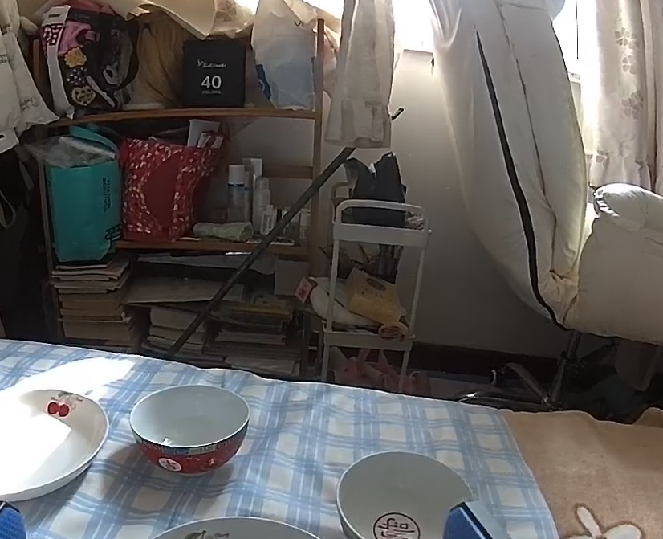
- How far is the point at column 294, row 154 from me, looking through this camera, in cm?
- 134.7 centimeters
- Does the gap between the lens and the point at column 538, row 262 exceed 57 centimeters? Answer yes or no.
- yes
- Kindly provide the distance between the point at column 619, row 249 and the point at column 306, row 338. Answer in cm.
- 79.6 centimeters
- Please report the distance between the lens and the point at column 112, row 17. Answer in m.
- 0.998 meters
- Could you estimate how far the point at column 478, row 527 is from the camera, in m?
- 0.090 meters
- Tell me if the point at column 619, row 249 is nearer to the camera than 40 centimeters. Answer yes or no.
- no
